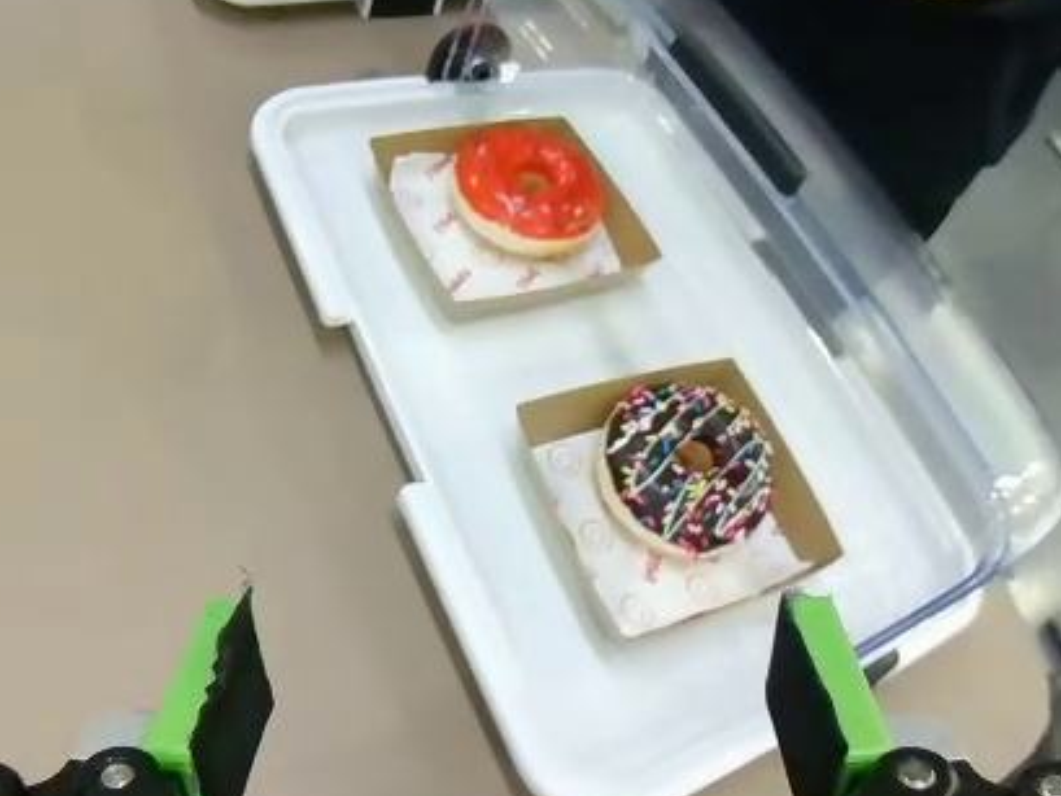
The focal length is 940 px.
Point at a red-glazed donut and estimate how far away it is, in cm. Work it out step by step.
Position in the image: (527, 187)
Edges: (455, 189), (603, 189)
Size in pixels = 603 - 455 = 148 px
Actual size ≈ 9.1 cm
Distance = focal length * actual size / size in pixels = 940 * 9.1 / 148 = 57.8 cm
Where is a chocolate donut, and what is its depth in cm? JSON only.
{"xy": [688, 455], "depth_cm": 47.7}
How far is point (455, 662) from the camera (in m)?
0.415
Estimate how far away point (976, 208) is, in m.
2.465
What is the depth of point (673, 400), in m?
0.477
